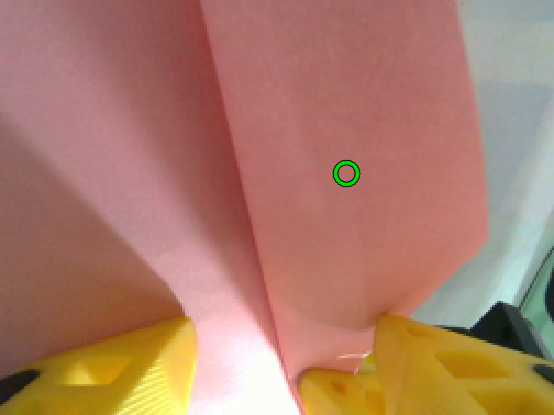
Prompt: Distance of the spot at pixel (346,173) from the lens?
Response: 9.8 cm

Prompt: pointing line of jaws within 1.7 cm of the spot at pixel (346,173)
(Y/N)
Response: N

